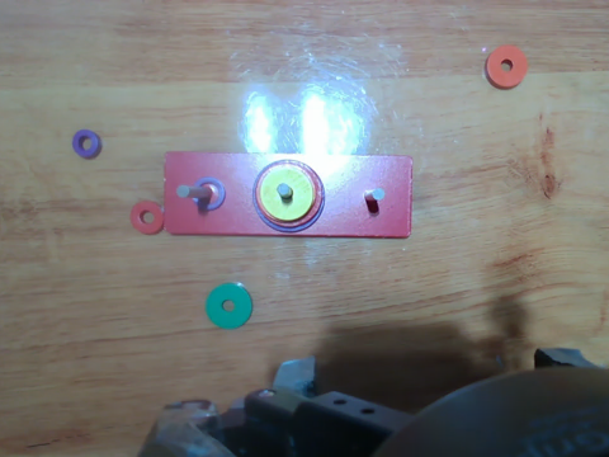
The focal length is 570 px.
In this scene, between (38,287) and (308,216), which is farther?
(38,287)

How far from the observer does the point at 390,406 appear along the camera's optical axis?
1.398ft

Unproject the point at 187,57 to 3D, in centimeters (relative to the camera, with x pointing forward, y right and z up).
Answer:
(42.7, -8.6, 12.5)

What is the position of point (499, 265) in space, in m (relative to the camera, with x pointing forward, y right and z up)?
(0.421, 0.144, -0.028)

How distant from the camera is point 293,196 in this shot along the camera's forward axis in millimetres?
383

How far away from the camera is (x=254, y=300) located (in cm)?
42.9

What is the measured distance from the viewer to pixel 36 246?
0.434 meters

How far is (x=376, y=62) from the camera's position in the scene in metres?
0.422

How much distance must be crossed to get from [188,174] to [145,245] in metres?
0.063

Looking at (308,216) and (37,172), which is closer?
(308,216)

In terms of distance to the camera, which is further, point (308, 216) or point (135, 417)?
point (135, 417)

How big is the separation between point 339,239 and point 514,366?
16.0 centimetres

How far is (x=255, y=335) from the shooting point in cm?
42.9

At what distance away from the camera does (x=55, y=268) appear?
434mm

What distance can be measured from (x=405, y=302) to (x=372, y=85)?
162 mm

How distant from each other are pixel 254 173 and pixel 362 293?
11.9cm

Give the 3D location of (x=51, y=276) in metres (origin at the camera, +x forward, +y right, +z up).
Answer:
(0.434, -0.188, -0.035)

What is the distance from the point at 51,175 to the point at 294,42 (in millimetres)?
205

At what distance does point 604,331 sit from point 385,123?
0.224m

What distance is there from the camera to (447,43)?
1.376 feet

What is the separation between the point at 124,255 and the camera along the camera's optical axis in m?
0.432
